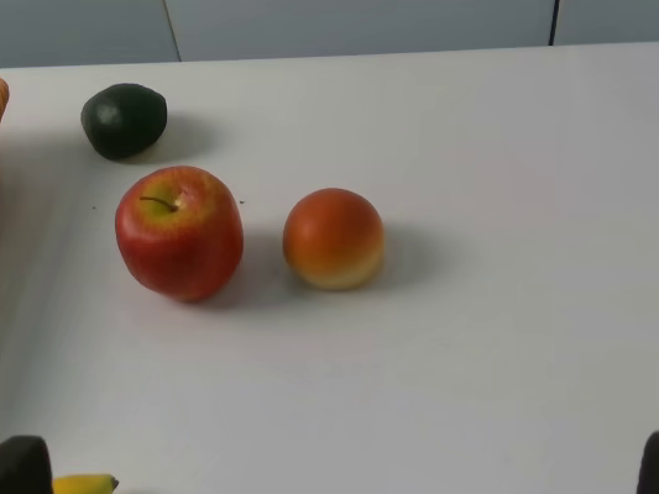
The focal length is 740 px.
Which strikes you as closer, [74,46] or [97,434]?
[97,434]

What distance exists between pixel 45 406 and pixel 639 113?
18.44 inches

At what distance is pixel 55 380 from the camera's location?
0.452 m

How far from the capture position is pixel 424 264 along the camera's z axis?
0.492 meters

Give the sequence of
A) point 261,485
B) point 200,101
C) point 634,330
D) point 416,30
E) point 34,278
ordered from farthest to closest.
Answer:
1. point 416,30
2. point 200,101
3. point 34,278
4. point 634,330
5. point 261,485

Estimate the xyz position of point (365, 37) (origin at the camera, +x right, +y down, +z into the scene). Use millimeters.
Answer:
(36, -214, 772)

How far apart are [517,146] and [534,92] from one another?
6.8 cm

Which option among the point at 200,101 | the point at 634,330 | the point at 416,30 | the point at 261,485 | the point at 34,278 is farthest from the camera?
the point at 416,30

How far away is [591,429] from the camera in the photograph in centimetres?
40.3

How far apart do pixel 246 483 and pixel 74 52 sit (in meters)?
0.576

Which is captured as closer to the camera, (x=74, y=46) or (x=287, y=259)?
(x=287, y=259)

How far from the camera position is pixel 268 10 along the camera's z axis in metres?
0.756

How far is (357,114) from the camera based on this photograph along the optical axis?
0.606 meters

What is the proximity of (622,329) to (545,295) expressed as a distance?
0.156 ft

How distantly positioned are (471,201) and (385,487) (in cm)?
22.1

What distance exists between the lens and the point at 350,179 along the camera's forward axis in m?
0.554

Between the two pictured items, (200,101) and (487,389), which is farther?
(200,101)

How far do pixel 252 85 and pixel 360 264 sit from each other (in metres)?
0.248

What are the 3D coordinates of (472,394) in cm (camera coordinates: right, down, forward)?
(8.1, 8.4, 42.3)

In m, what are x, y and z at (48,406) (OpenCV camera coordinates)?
(-0.167, 0.095, 0.440)

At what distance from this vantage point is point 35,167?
0.593m

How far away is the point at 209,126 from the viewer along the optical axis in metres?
0.612

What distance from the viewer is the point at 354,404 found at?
425mm
